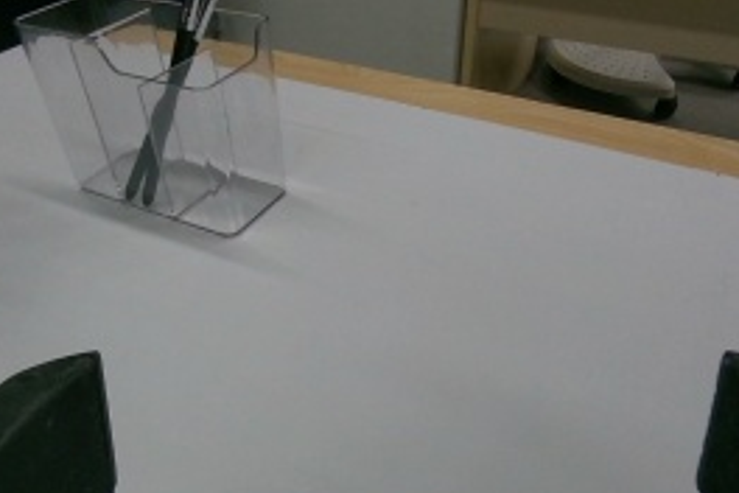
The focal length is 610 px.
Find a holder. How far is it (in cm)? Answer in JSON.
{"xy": [166, 130], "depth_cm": 30.9}
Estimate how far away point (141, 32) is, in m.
0.347
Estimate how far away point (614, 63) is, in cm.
172.8
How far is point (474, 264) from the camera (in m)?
0.320
